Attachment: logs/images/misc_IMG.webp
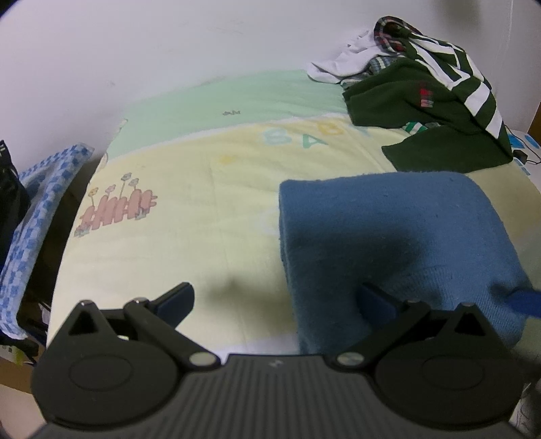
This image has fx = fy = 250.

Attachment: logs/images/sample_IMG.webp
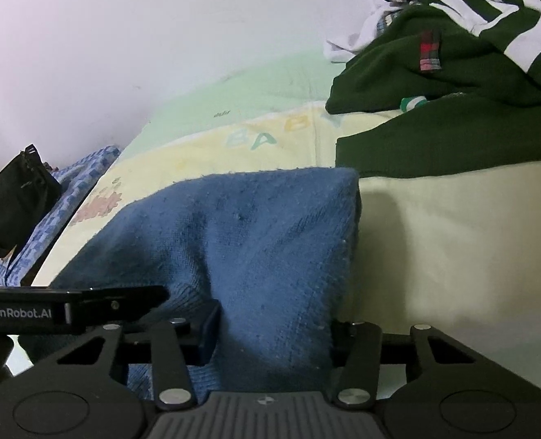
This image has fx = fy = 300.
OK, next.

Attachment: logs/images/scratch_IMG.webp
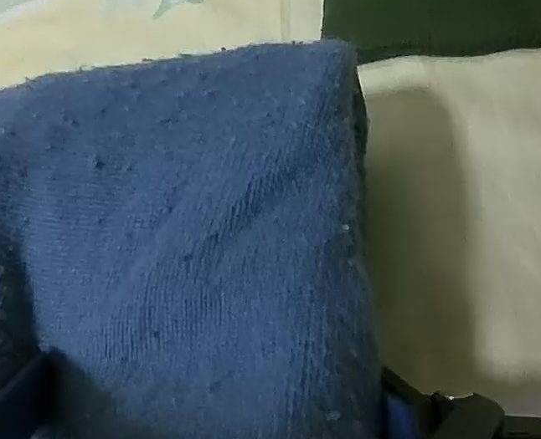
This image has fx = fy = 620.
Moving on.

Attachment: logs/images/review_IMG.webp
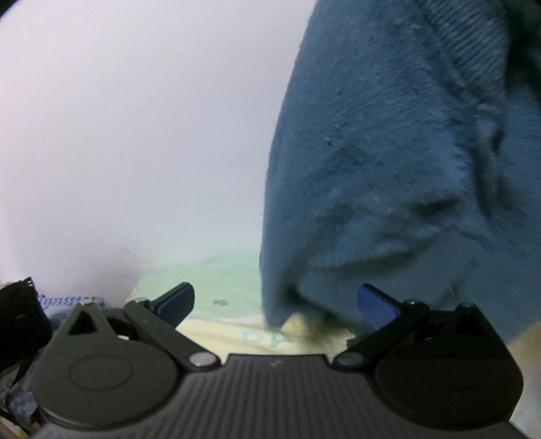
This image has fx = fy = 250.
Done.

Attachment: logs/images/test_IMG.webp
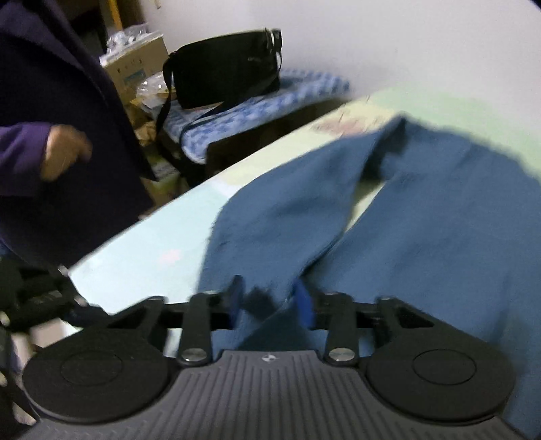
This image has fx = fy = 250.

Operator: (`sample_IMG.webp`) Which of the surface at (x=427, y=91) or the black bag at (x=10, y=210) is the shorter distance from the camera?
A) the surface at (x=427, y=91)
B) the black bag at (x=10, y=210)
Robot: A
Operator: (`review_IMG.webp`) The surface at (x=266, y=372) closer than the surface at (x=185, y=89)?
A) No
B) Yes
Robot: B
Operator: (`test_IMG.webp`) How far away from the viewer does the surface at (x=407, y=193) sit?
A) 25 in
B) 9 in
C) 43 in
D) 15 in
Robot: B
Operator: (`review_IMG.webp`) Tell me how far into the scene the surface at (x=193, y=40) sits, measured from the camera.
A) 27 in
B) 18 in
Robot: B
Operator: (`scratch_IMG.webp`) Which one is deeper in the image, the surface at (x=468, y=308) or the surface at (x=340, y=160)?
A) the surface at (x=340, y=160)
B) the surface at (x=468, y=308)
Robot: B
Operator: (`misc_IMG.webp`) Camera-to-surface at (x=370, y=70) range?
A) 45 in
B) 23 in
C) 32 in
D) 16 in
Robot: D
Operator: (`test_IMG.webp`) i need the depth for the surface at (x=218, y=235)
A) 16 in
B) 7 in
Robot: B
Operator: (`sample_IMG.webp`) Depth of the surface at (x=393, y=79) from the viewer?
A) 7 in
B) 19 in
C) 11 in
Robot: C
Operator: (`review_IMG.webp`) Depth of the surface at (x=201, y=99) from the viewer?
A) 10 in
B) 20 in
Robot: B
